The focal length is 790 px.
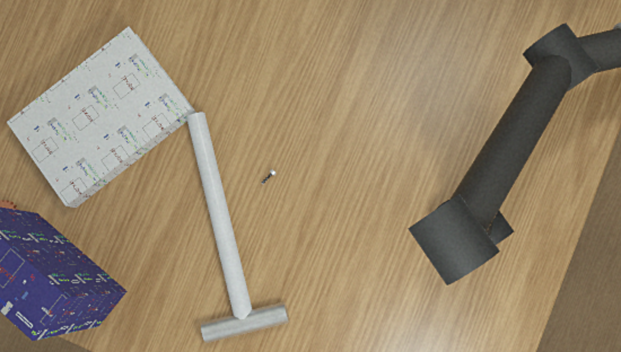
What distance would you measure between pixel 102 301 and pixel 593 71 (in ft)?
2.060

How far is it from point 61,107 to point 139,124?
0.362 feet

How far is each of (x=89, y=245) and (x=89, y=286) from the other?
129 millimetres

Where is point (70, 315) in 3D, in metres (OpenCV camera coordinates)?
(-0.272, 0.158, 0.884)

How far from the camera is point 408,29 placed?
41.15 inches

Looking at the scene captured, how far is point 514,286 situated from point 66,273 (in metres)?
0.546

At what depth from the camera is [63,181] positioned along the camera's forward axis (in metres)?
1.022

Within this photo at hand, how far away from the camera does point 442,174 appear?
1.020 metres

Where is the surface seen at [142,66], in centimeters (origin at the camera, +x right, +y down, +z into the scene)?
(-22.2, -14.6, 103.1)

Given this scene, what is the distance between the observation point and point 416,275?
100.8 cm

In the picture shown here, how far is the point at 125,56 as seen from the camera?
1034 mm

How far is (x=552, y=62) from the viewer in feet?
2.792

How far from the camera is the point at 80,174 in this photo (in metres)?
1.021

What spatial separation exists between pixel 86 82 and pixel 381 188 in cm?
41.4

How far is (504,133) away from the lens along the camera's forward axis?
78.4cm

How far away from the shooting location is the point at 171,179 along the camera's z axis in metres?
1.047

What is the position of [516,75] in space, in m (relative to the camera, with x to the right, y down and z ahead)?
(0.266, -0.131, 1.027)
